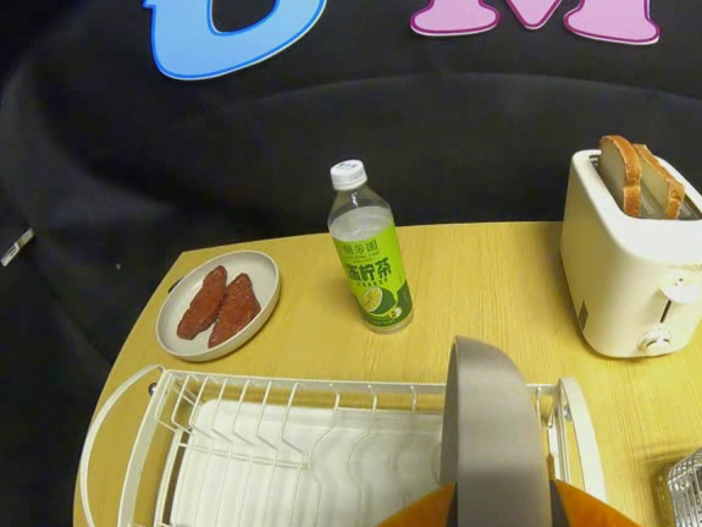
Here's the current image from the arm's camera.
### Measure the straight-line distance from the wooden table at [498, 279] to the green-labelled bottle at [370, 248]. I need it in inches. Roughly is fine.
8in

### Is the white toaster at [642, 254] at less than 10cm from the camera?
no

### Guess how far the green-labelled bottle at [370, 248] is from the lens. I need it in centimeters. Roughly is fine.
35cm

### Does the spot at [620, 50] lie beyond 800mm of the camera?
no

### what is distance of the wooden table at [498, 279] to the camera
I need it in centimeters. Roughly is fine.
46cm

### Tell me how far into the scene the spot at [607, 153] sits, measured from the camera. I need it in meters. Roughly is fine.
0.31m

